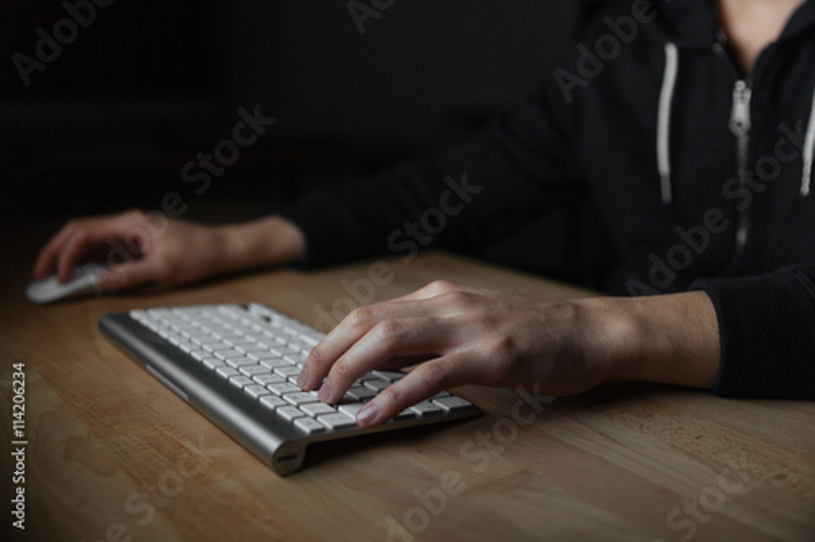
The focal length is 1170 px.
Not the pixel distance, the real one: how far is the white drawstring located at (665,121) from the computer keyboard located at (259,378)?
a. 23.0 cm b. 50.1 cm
b. 50.1 cm
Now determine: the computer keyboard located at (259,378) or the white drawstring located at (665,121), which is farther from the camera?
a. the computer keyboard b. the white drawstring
b. the white drawstring
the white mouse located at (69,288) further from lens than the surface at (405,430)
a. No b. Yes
b. Yes
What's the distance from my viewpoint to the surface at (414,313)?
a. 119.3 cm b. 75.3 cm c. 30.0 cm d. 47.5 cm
b. 75.3 cm
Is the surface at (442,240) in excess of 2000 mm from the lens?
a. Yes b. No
b. No
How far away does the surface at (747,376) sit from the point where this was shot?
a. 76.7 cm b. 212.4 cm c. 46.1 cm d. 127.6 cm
a. 76.7 cm
